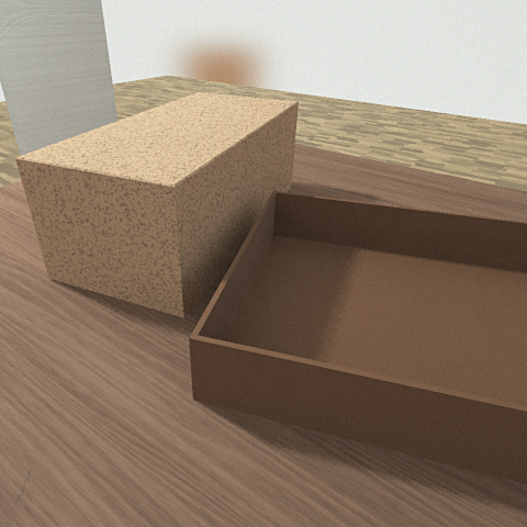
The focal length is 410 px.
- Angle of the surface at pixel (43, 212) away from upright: 0 degrees
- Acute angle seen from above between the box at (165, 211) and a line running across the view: 70 degrees
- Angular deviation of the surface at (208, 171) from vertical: 1 degree
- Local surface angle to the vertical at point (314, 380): 0 degrees
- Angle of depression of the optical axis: 32 degrees
